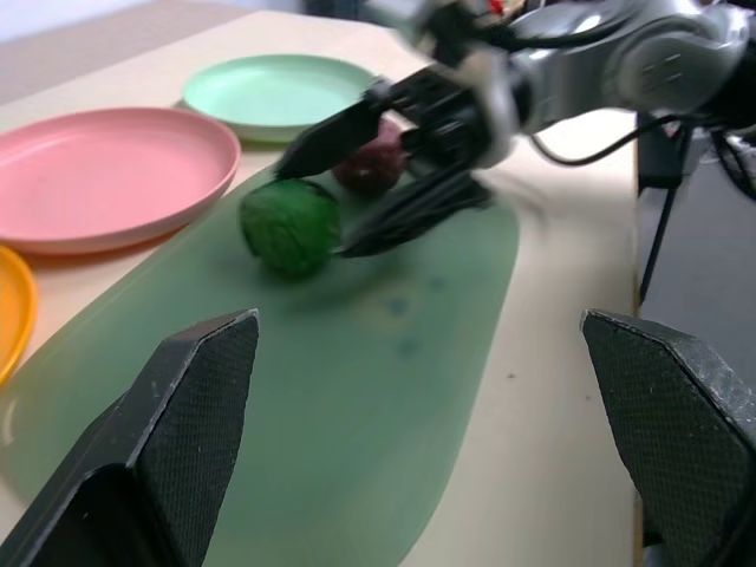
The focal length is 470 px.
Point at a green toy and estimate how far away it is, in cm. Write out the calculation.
Pixel: (287, 217)
Endpoints: (280, 181), (304, 276)
Span in pixels = √((304 − 280)² + (276 − 181)²) = 98 px
Real span ≈ 5.5 cm
Depth = focal length × real span / span in pixels = 470 × 5.5 / 98 = 26.4 cm
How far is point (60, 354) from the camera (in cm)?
23.2
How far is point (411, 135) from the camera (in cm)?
28.1
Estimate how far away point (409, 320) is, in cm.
25.9
